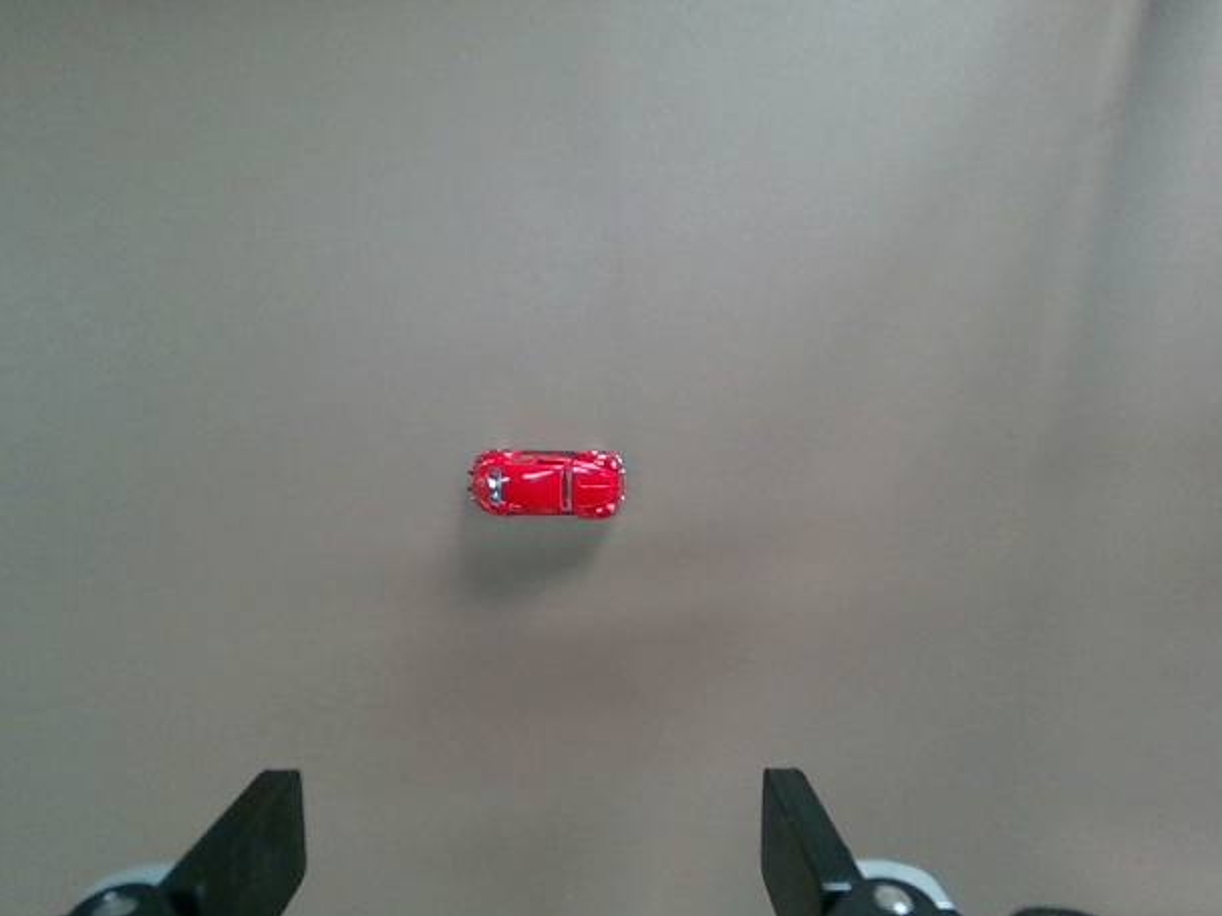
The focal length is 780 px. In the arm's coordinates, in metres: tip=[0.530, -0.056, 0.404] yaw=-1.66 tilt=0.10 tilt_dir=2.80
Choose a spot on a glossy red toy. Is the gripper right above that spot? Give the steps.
Glossy red toy: at (512, 482)
Going straight down, the gripper lands at: (583, 479)
Gap right in the image ≈ -0.049 m
Gap up in the image ≈ 0.000 m
Image right, in the arm's axes = (cos(yaw), sin(yaw)) = (cos(-1.66), sin(-1.66)) = (-0.089, -0.996)
Image up, in the arm's axes = (-sin(yaw), cos(yaw)) = (0.996, -0.089)
Move = gap right × image right + gap up × image up = -0.049 × (-0.089, -0.996) + 0.000 × (0.996, -0.089) = (0.004, 0.049) m
New position = tip + move = (0.530, -0.056) + (0.004, 0.049) = (0.534, -0.007) m
Length of the move = √(0.004² + 0.049²) = 0.049 m
Lined up (within 0.02 m)? 0.049 ≥ 0.02, so no
